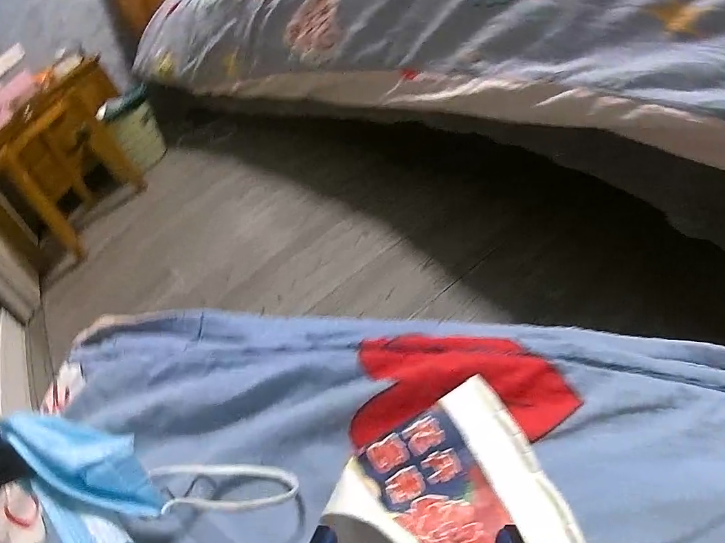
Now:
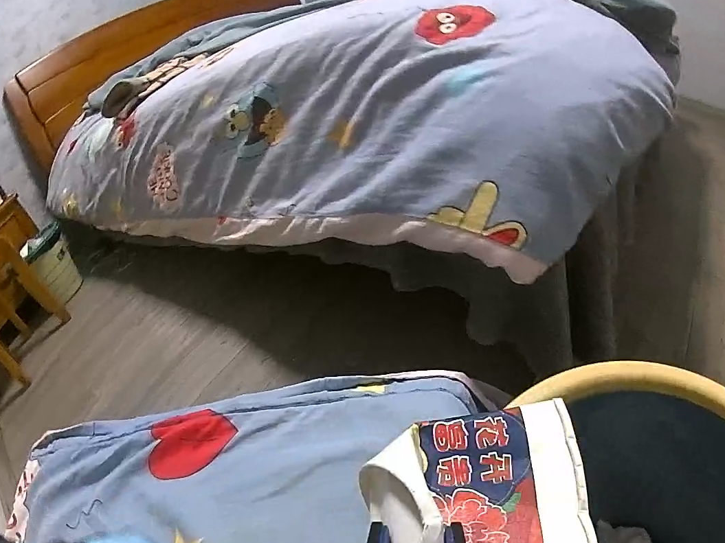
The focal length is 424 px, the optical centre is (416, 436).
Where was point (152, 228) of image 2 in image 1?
[279, 86]
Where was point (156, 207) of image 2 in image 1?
[294, 58]
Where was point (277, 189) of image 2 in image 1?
[533, 48]
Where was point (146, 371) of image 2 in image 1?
[248, 253]
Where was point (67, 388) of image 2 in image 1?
[135, 264]
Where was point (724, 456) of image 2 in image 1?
out of view
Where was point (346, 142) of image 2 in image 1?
[683, 27]
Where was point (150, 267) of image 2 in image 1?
[258, 140]
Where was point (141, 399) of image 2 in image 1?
[239, 287]
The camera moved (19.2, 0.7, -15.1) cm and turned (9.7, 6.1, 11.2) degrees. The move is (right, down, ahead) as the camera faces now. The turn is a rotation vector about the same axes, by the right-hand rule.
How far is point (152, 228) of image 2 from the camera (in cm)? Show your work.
In image 1: (279, 86)
Lens distortion: too large to triangulate
Depth by eye ≈ 74.3 cm
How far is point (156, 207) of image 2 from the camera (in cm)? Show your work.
In image 1: (294, 58)
Lens distortion: too large to triangulate
Depth by eye ≈ 67.1 cm
